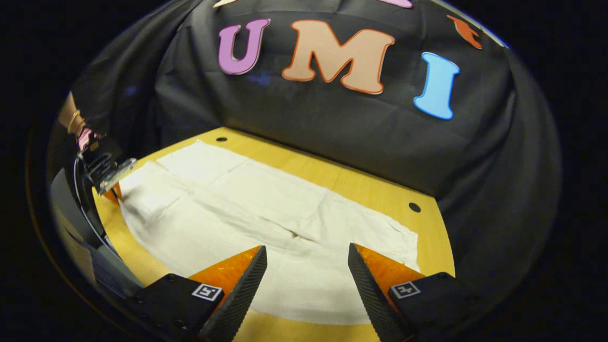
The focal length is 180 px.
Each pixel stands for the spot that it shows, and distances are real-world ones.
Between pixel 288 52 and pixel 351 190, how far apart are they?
58.4 cm

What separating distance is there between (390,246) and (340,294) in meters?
0.187

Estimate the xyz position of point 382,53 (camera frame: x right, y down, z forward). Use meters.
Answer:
(0.262, -0.459, 0.411)

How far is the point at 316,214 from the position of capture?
16.38 inches

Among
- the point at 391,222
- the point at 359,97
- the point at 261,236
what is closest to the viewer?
the point at 261,236

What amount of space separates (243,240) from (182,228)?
150mm

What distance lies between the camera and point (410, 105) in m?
0.479

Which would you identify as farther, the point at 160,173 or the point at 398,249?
the point at 160,173

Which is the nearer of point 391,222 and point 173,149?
point 391,222

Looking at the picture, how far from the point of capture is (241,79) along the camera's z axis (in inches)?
22.32

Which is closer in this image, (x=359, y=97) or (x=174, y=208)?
(x=174, y=208)

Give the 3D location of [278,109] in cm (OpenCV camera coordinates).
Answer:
(-9.9, -26.8, 62.2)

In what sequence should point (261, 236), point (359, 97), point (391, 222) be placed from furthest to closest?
point (359, 97) → point (391, 222) → point (261, 236)

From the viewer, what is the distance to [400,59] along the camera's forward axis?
40.7 cm

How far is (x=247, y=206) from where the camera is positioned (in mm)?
397

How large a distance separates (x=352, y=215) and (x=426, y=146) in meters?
0.414

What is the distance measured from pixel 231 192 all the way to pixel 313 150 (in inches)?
14.89

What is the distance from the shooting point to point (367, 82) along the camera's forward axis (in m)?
0.489

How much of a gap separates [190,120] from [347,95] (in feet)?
2.329

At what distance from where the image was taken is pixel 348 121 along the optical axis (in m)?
0.579

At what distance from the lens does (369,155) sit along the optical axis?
61.7 centimetres

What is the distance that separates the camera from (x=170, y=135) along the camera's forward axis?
27.35 inches

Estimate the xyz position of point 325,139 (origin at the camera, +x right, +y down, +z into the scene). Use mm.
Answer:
(83, -135, 642)
